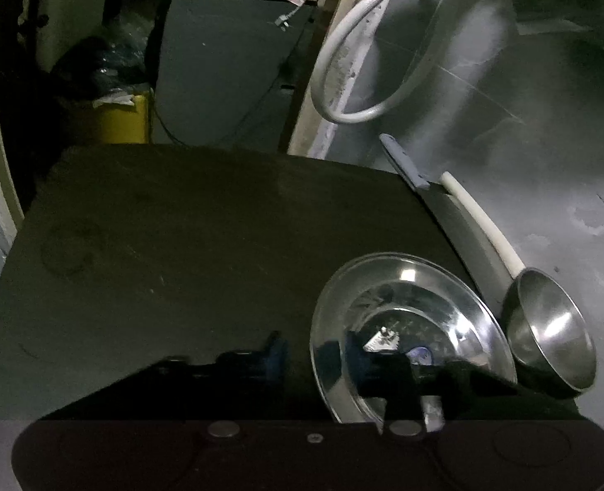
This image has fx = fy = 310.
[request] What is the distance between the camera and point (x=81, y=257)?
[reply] 16.9 centimeters
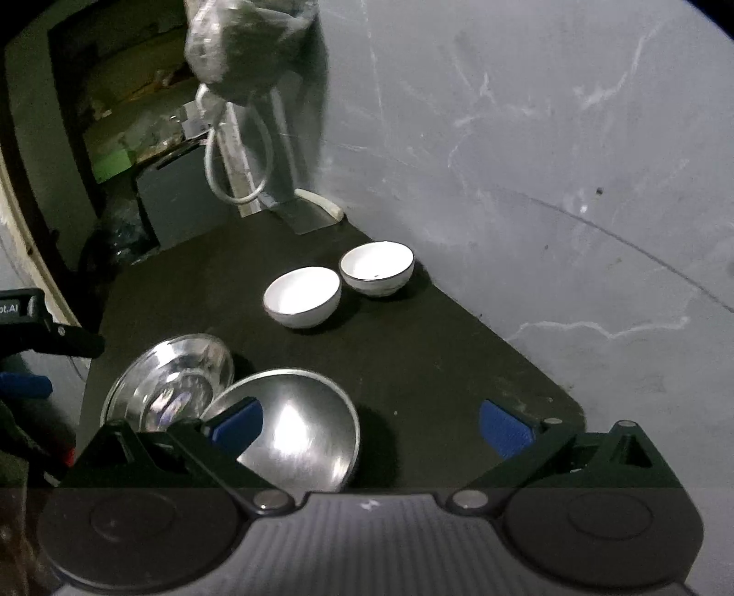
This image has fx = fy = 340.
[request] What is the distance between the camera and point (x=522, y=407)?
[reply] 24.6 centimeters
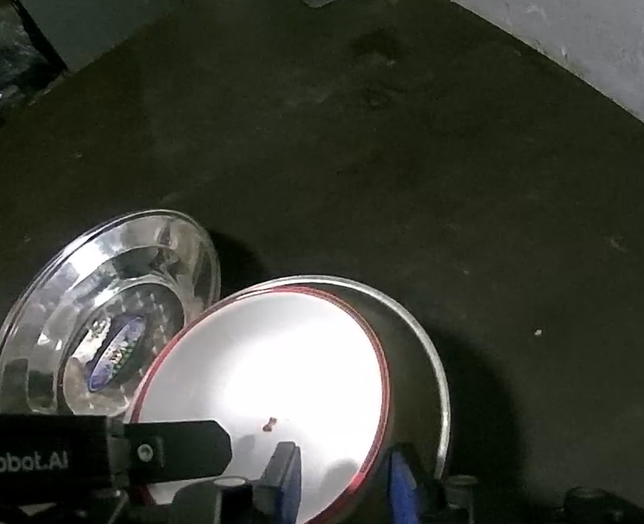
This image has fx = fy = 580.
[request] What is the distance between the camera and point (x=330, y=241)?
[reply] 30.3 centimeters
